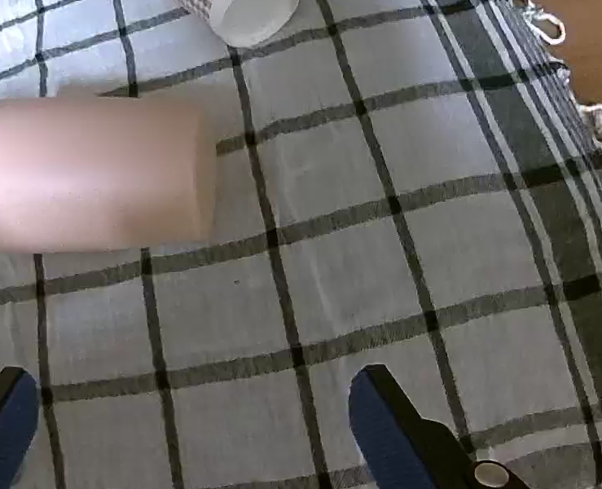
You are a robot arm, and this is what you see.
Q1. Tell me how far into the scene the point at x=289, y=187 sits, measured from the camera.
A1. 22.8 cm

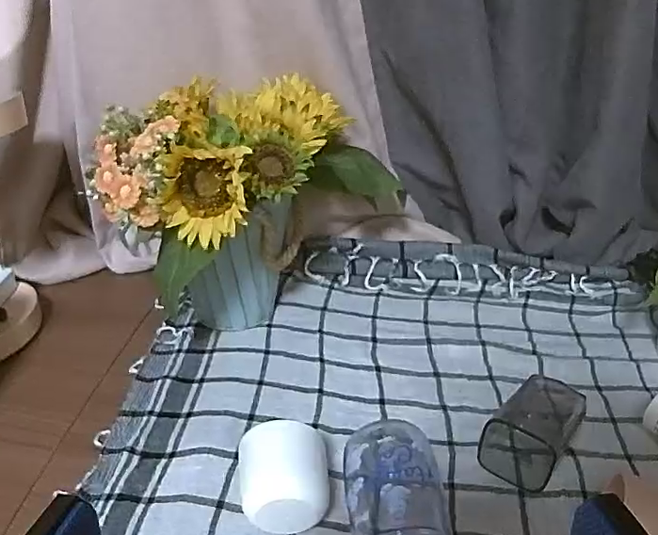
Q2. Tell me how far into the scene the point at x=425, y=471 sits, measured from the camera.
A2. 37.0 cm

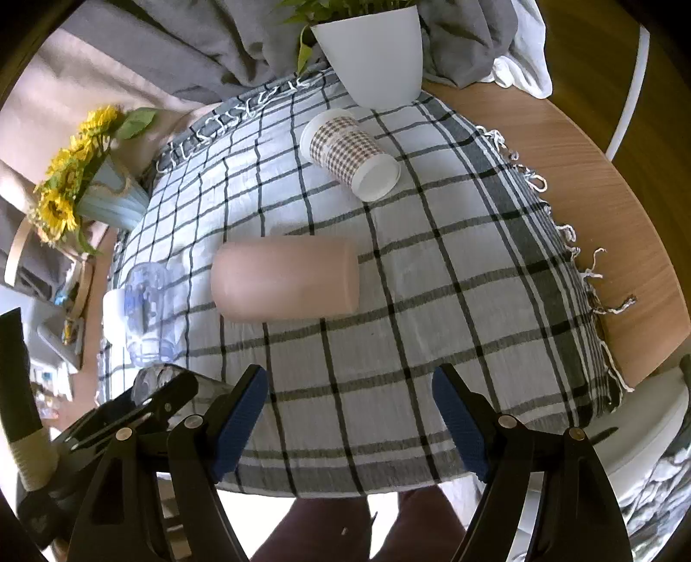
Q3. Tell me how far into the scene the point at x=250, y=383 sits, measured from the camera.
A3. 9.4 cm

